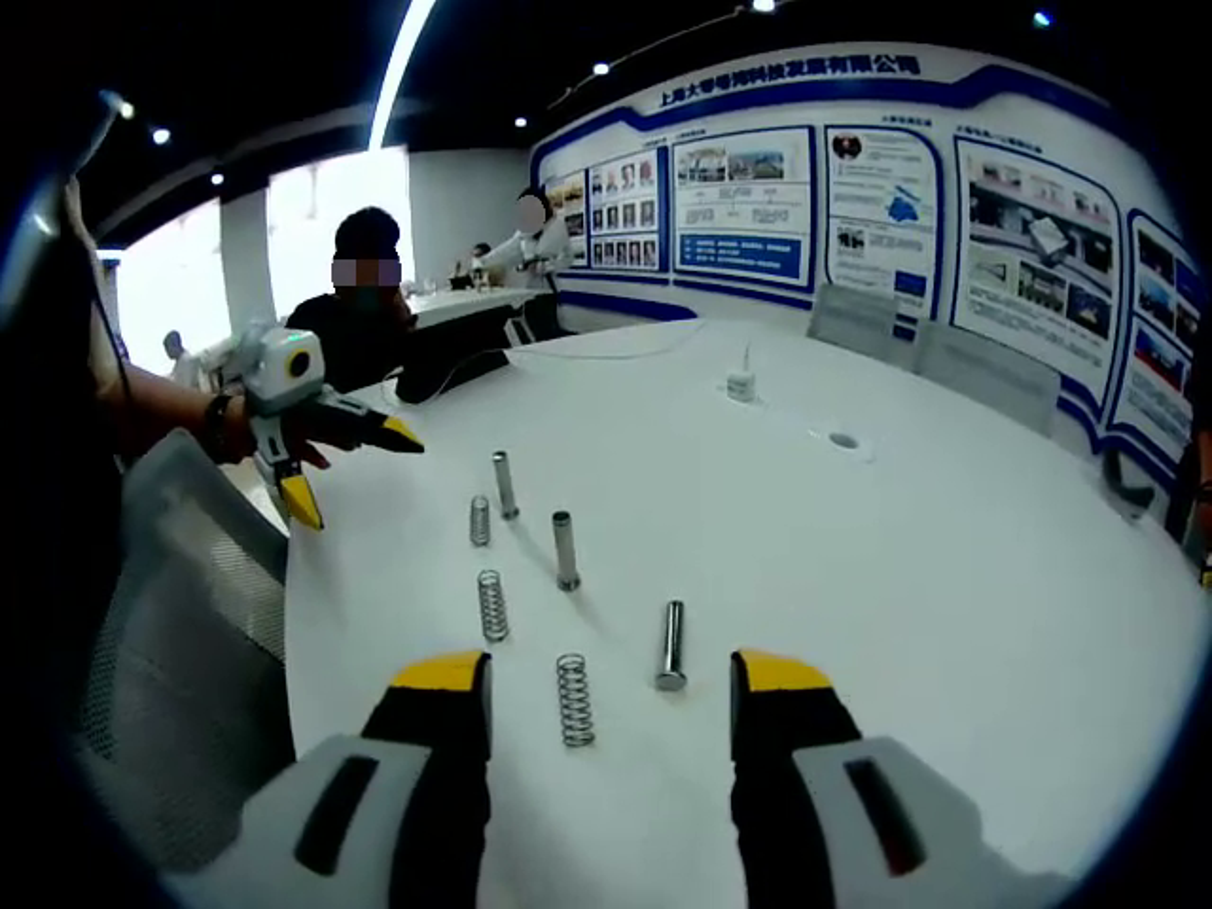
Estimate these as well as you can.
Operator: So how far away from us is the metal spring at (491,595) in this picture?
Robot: around 24.9cm
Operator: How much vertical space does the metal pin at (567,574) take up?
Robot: around 5.7cm
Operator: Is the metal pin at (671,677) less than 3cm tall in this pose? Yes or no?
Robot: yes
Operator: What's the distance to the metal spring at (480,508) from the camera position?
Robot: around 32.9cm
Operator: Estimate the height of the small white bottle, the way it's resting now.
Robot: around 4.0cm
